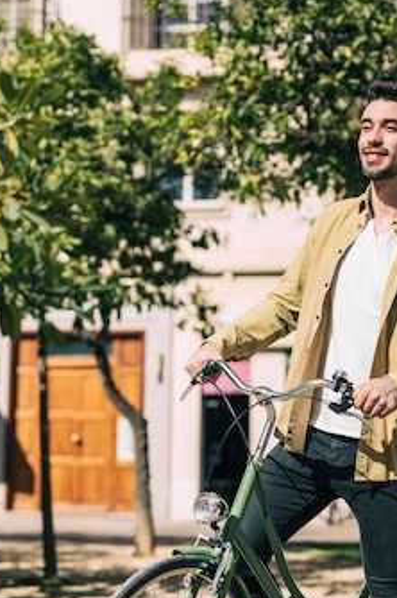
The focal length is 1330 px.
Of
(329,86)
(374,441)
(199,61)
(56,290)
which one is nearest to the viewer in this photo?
(374,441)

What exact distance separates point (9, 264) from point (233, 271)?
14.6 meters

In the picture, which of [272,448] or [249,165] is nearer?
[272,448]

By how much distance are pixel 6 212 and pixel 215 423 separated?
1516 centimetres

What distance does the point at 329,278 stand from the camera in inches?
156

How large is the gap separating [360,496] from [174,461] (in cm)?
1809

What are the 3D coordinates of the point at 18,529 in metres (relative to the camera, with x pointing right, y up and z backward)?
(-2.51, -3.21, -18.68)

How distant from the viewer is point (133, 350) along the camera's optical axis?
22.4 m

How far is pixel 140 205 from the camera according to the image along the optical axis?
489 inches

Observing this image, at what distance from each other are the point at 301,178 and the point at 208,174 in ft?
9.36

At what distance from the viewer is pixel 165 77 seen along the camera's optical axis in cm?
1320

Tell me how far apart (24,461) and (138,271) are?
34.0ft

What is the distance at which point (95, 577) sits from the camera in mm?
10982

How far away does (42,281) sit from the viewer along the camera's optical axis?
25.5 ft

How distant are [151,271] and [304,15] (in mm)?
3763

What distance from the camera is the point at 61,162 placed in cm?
1115

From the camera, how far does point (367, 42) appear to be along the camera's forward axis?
31.2 feet

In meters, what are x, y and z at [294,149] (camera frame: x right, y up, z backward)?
(0.73, 1.14, -10.14)

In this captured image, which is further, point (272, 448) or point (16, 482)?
point (16, 482)

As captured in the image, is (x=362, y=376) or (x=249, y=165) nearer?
(x=362, y=376)

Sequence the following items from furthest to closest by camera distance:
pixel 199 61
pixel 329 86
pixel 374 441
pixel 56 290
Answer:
1. pixel 199 61
2. pixel 329 86
3. pixel 56 290
4. pixel 374 441

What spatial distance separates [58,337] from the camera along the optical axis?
24.9 ft

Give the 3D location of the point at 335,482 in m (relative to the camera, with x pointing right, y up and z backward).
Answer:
(0.40, -0.53, -3.88)
